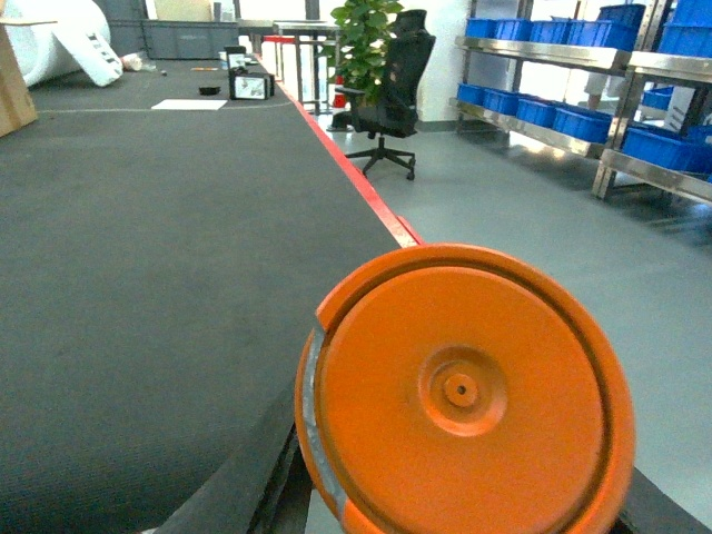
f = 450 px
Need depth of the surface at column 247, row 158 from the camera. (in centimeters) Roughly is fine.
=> 100 centimeters
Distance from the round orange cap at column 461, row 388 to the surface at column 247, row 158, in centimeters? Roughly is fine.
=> 101 centimeters
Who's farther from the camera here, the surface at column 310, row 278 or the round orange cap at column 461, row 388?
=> the surface at column 310, row 278
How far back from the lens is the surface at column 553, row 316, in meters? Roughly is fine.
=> 0.06 meters
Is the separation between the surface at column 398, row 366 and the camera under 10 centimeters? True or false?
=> true
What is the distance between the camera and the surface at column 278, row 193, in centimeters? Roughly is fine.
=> 83 centimeters
